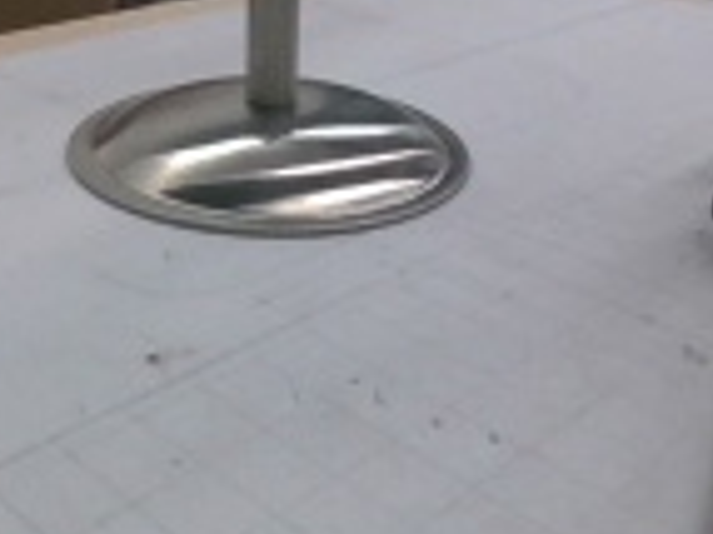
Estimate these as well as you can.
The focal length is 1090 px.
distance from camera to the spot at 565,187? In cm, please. roughly 41 cm
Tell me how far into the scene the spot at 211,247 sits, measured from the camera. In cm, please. roughly 35 cm
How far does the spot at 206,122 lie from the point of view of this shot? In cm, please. roughly 41 cm
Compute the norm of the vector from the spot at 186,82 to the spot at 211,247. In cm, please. roughly 17 cm
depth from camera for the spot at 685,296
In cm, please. roughly 34 cm
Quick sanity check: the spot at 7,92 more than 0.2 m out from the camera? yes
